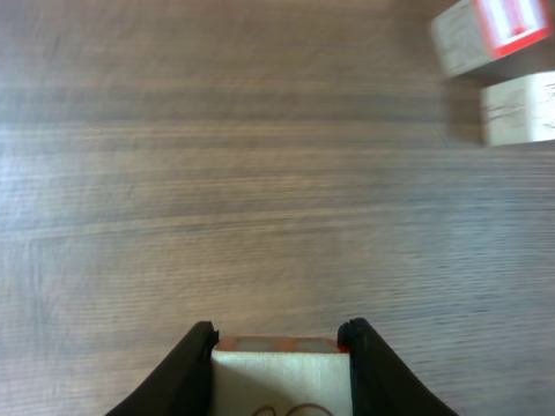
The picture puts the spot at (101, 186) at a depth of sixteen centimetres.
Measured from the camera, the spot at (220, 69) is seventeen centimetres away.
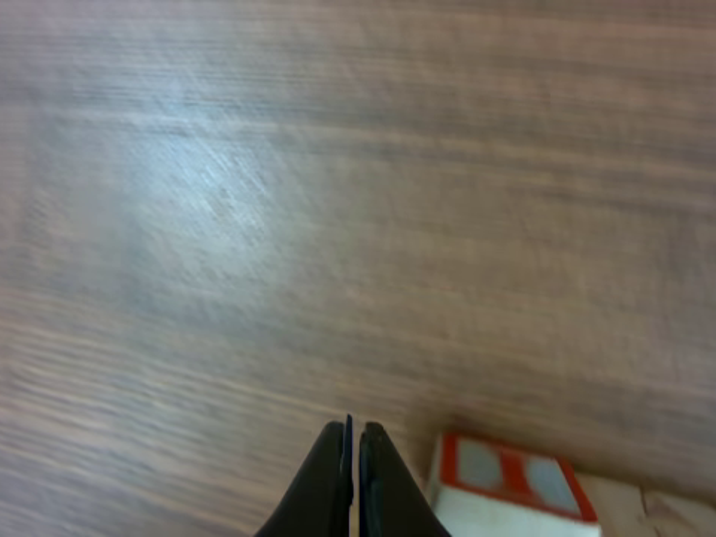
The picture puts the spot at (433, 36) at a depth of twelve centimetres.
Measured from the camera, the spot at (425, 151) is twelve centimetres away.
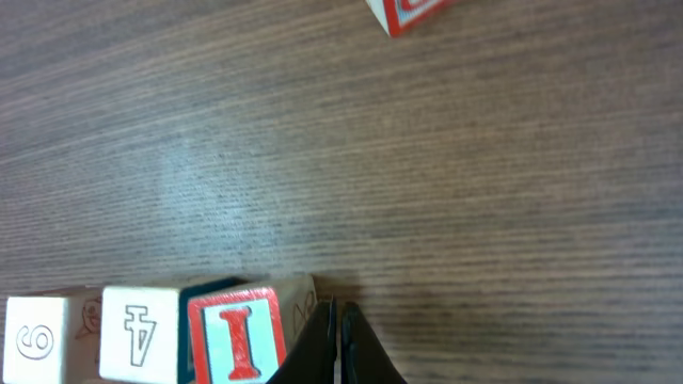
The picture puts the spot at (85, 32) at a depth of seventeen centimetres.
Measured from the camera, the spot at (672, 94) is ten centimetres away.
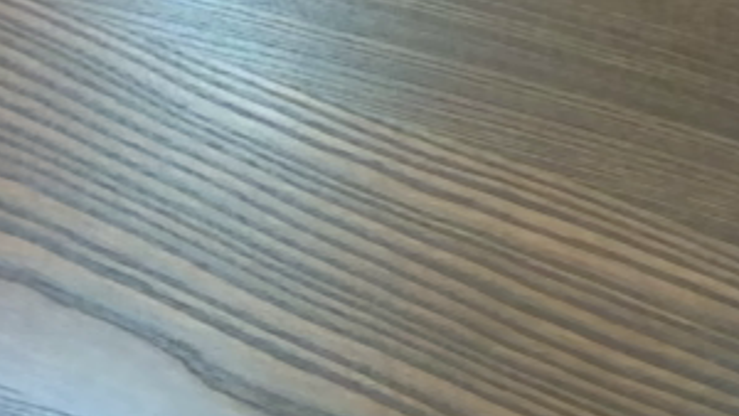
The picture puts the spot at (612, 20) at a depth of thirty-one centimetres.
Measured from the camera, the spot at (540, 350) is thirty-one centimetres away.
